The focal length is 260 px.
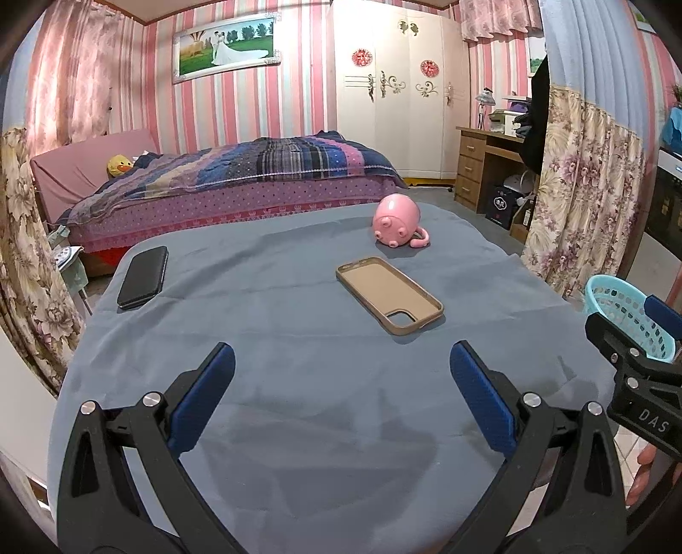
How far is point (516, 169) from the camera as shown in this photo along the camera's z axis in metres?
1.75

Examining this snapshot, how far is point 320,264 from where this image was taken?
0.39 metres

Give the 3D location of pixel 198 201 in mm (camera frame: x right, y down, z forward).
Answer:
(-704, -344, 1136)

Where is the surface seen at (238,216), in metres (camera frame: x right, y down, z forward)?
(-0.508, -0.271, 1.221)

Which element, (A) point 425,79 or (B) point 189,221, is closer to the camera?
(B) point 189,221

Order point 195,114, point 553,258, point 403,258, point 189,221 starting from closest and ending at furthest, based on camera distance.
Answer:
point 403,258 < point 553,258 < point 189,221 < point 195,114

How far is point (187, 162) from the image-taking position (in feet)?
5.36

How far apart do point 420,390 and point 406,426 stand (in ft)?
0.13

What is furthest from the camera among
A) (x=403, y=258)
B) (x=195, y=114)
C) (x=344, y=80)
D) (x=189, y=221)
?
(x=195, y=114)

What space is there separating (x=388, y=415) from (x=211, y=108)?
338.4 cm

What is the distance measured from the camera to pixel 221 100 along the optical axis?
2.38 m

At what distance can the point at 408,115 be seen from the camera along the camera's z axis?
235.3 centimetres

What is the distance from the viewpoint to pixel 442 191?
2.60m

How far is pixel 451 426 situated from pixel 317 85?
3.31m

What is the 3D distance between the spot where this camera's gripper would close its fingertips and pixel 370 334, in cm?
14.5

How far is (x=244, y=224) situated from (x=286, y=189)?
2.474 feet

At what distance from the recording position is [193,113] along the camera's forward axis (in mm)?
2357

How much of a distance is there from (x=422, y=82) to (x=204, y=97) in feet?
8.12

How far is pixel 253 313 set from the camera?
11.72 inches

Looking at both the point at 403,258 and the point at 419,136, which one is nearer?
the point at 403,258

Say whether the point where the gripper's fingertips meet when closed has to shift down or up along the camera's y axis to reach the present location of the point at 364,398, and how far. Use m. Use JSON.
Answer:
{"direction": "down", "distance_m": 0.074}

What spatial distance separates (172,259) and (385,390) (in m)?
0.41

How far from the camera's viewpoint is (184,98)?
7.275 feet

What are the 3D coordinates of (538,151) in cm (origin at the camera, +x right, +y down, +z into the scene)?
(119.6, -72.2, 113.2)

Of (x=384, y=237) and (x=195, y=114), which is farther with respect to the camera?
(x=195, y=114)

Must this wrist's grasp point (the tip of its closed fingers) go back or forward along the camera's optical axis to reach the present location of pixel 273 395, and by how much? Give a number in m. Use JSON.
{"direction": "forward", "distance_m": 0.077}

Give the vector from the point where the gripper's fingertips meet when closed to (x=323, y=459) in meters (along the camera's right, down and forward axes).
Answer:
(-0.012, 0.104, 0.028)
